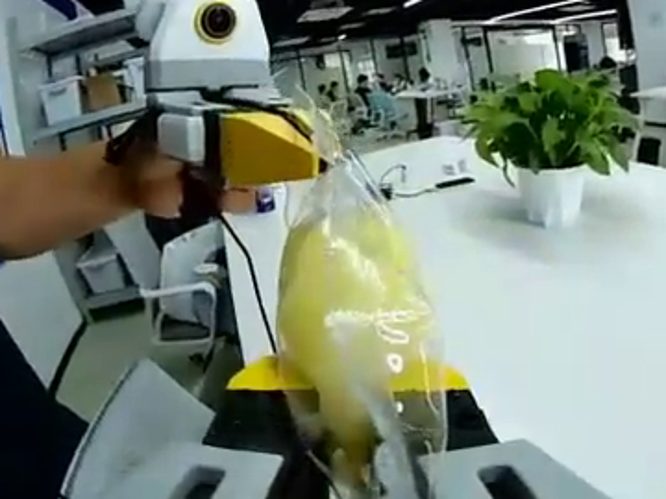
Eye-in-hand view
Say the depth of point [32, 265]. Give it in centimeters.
around 179.5cm
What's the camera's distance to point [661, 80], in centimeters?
around 343.4cm
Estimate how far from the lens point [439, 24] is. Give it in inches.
around 196.1in
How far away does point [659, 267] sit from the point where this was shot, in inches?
around 18.7in
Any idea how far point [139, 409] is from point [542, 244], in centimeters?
around 68.8cm
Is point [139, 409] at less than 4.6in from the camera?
no
